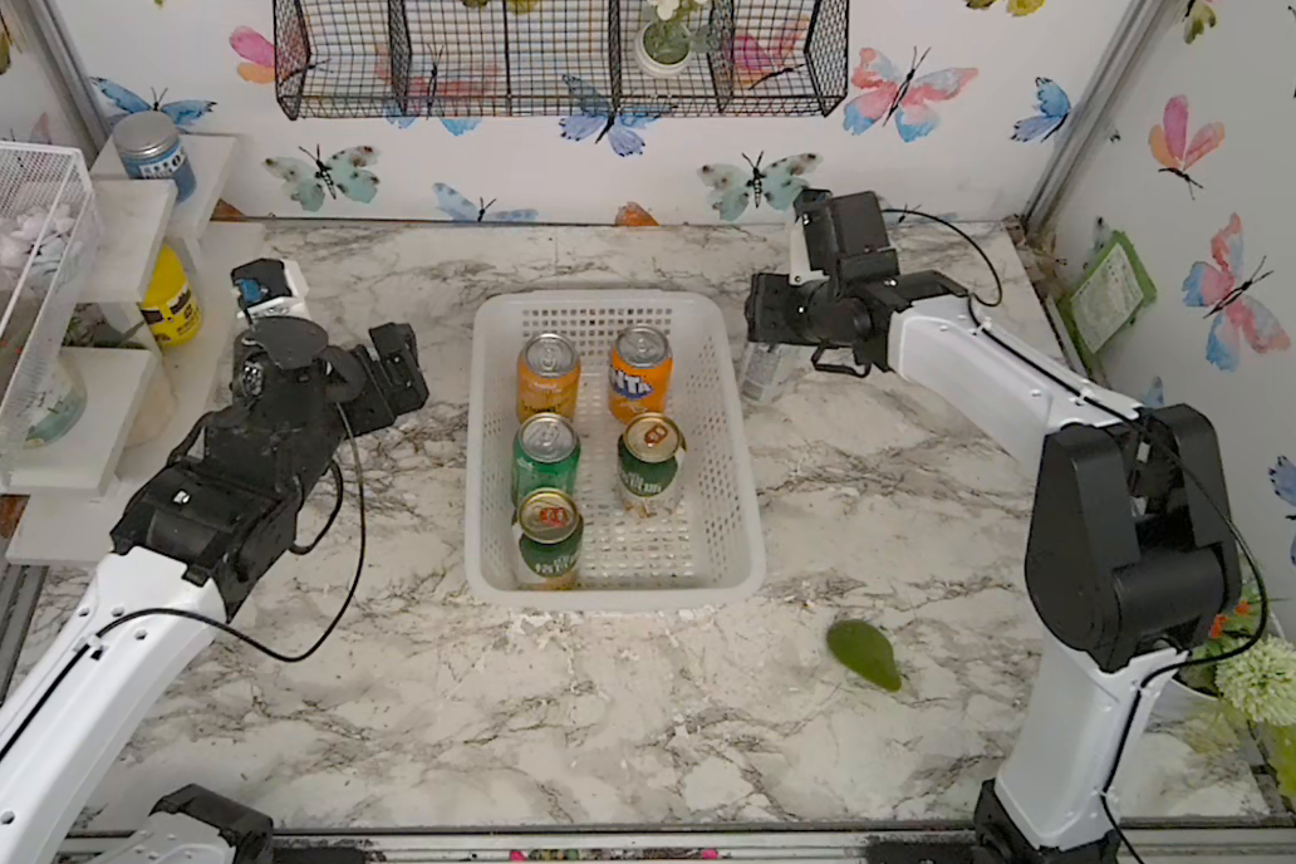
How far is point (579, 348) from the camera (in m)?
0.971
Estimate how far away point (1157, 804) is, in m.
0.801
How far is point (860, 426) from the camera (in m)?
1.043
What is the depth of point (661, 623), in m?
0.901
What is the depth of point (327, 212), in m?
1.256
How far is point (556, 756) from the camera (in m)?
0.828
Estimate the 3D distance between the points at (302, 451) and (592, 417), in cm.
49.1
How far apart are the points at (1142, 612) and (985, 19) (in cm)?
73.6
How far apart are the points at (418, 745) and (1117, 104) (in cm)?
102.6
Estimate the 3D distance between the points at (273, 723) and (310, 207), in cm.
65.1
